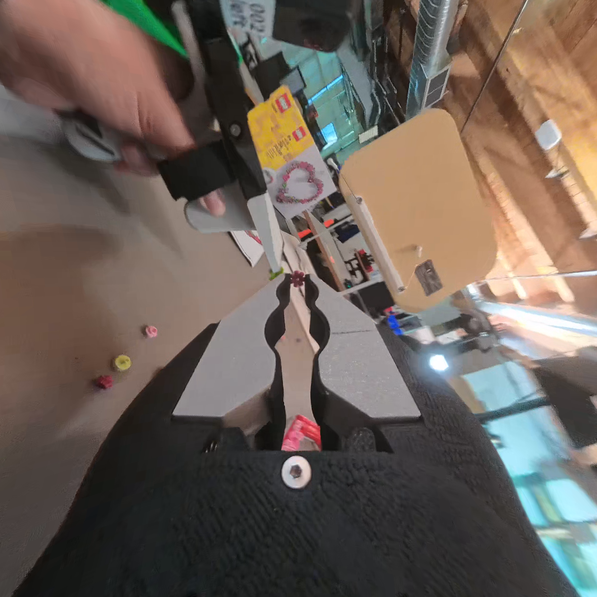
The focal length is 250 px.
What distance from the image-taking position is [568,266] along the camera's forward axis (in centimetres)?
348.3

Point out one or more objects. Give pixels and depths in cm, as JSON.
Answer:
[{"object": "heart", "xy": [302, 432], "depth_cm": 25.0}, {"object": "yellow box", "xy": [284, 135], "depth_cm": 43.8}]

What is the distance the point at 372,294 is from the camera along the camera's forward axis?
2.72 meters

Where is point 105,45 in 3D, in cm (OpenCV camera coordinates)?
(-8.7, -11.4, 11.3)

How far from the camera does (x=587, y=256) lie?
11.029 ft

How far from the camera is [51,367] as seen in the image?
0.371 ft

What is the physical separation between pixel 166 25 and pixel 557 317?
466.9 centimetres

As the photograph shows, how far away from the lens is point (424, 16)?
2.88m

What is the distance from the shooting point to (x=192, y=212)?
16.9cm

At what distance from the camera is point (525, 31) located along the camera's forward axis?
2.60 metres

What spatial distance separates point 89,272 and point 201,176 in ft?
0.28

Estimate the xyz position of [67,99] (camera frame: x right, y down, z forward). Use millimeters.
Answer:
(-114, -99, 124)

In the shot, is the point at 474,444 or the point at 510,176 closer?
the point at 474,444

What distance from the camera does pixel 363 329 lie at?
0.306 ft

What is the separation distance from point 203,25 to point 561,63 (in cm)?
422.5

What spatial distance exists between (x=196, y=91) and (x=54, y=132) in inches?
4.17

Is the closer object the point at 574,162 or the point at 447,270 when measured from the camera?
the point at 447,270

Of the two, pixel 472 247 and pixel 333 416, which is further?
pixel 472 247
